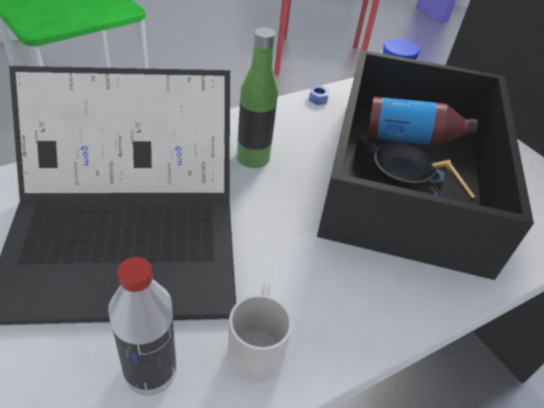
Prompt: How far off is the hex key @ (456, 176) from whoever took this picture?
Response: The camera is 78.3 cm from the hex key @ (456, 176).

Prompt: Quick one: depth of the laptop @ (116, 193)?
Response: That's 75.0 cm.

Prompt: What's the range from the camera to the bottle @ (417, 122)?
Response: It's 81.2 cm away.

Prompt: Depth comparison between pixel (235, 300) and the bowl @ (405, 162): which is farther?
Response: My answer is the bowl @ (405, 162).

Prompt: how far away is pixel (400, 97) from the camera in this shot
Response: 97.4 cm, roughly.

Prompt: Which is nearer to us in this shot, pixel (270, 235) or pixel (181, 47)?
Response: Pixel (270, 235) is nearer the lens.

Prompt: Measure how far pixel (235, 300) and the bottle @ (417, 122) are from each other.
Response: Roughly 41.6 cm in a straight line.

